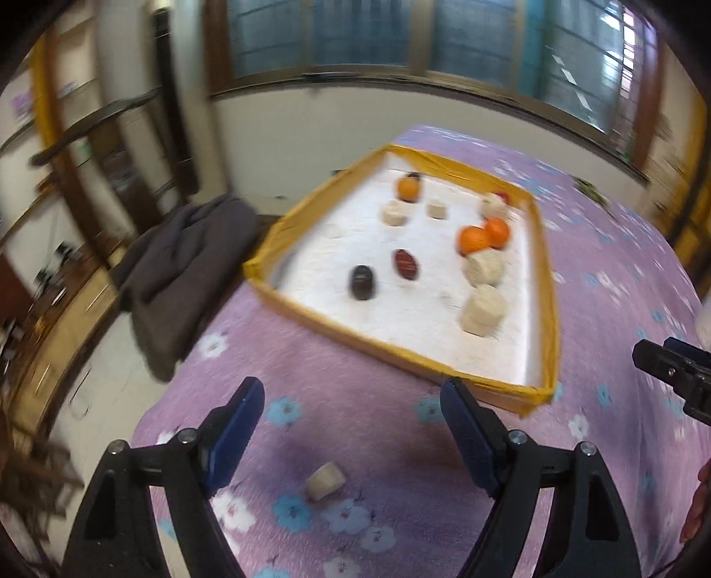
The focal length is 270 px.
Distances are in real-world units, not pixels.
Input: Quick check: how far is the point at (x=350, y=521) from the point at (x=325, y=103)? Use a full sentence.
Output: The direct distance between the point at (x=350, y=521) and the point at (x=325, y=103) works out to 1604 millimeters.
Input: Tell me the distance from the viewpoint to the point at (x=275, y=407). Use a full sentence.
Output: The point at (x=275, y=407) has a depth from the camera of 162 millimeters.
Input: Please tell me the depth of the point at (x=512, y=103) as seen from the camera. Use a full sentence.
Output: Relative to the camera, the point at (x=512, y=103) sits at a depth of 855 millimeters.
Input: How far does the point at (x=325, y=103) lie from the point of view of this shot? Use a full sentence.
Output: As far as I can tell, the point at (x=325, y=103) is 1168 millimeters from the camera.
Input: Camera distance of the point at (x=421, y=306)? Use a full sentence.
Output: The scene depth at the point at (x=421, y=306) is 212 millimeters.
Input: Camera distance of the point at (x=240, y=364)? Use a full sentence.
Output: The point at (x=240, y=364) has a depth from the camera of 178 millimeters.
